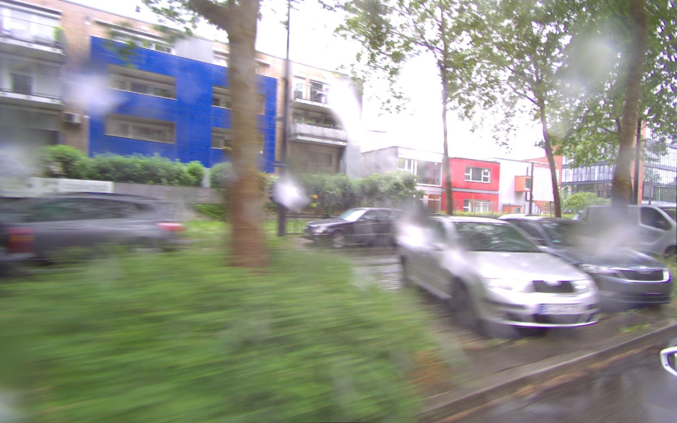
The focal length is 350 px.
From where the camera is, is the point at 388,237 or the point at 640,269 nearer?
the point at 640,269

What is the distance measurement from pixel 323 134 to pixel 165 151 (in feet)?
40.1

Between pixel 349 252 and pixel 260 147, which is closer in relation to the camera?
pixel 260 147

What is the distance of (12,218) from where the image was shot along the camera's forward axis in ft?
12.9

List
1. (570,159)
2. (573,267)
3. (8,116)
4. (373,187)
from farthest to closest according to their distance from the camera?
(570,159), (373,187), (8,116), (573,267)

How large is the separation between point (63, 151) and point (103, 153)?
5.64ft

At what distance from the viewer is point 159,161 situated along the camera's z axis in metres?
19.9

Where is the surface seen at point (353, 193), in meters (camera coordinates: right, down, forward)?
(0.91, -1.49, 26.45)

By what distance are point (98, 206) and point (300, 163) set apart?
21.5m

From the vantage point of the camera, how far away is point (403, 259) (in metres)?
7.15

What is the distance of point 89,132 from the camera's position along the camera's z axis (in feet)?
67.1

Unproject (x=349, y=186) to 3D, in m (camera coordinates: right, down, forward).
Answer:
(0.61, -1.97, 26.01)

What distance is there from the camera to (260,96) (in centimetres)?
436

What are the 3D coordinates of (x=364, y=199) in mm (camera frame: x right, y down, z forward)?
(1760, -1059, 26806)

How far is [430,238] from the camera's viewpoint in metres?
5.67

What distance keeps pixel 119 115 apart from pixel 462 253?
25.0 metres

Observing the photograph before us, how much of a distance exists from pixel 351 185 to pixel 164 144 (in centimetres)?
1293

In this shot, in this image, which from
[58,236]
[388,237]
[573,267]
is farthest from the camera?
[388,237]

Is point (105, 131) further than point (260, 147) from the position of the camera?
Yes

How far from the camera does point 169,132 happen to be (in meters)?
22.5

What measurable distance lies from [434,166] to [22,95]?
1399 inches

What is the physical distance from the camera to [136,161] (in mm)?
19253

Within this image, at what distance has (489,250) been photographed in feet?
13.9
